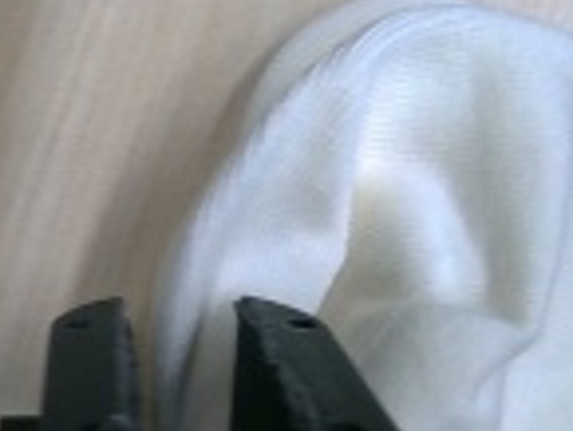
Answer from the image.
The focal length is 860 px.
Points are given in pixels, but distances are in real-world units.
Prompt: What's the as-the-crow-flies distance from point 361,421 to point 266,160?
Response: ~0.037 metres

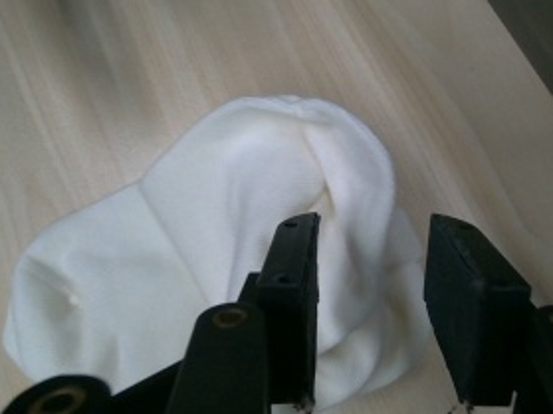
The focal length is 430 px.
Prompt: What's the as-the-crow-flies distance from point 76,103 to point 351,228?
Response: ~0.134 metres

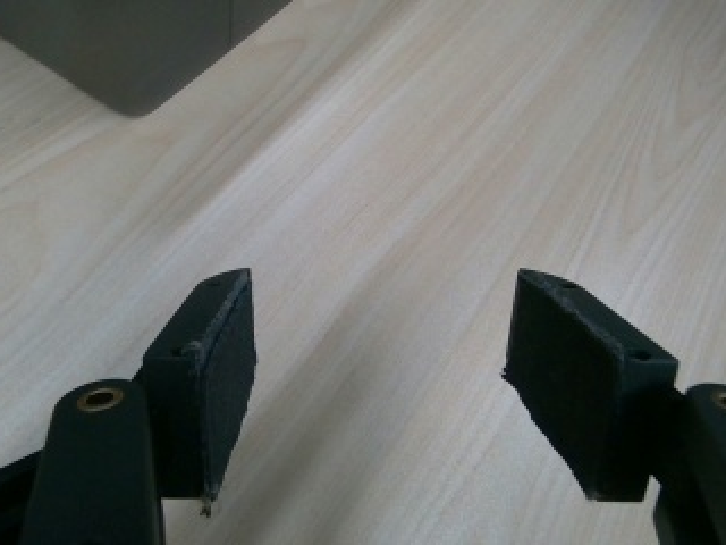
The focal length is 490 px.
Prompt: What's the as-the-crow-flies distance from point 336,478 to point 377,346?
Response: ~0.045 metres

